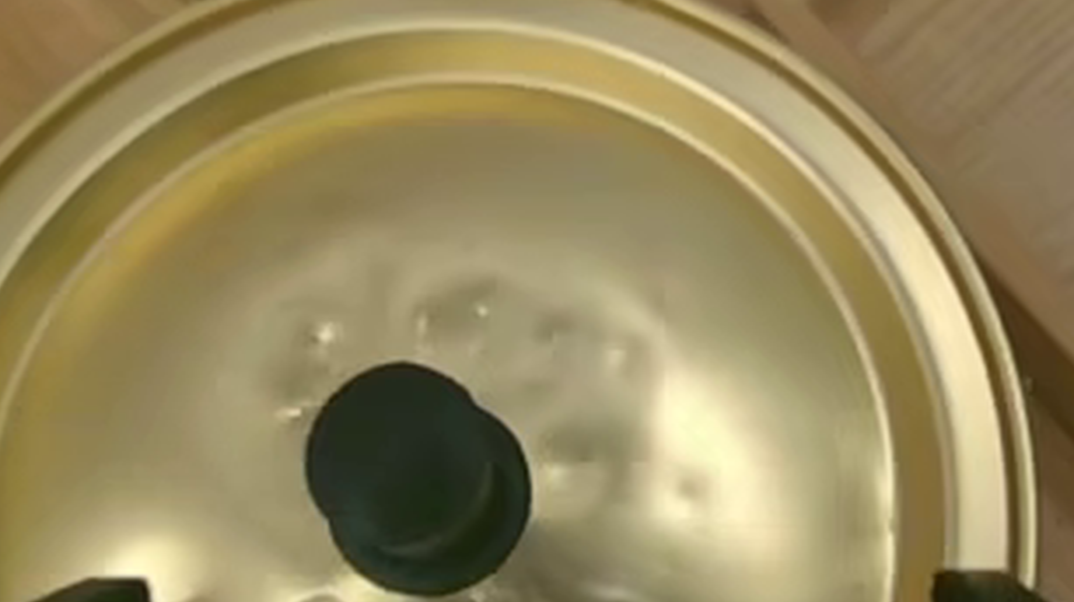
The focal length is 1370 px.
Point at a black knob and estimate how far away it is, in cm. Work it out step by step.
Pixel: (421, 477)
Edges: (342, 554), (486, 411)
Size in pixels = sqrt((486 - 342)**2 + (554 - 411)**2) = 203 px
Actual size ~ 2.5 cm
Depth = focal length * actual size / size in pixels = 1370 * 2.5 / 203 = 16.9 cm
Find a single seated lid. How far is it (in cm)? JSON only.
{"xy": [596, 330], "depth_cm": 19.7}
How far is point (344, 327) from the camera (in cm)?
19.6
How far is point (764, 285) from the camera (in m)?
0.202
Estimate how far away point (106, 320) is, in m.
0.199
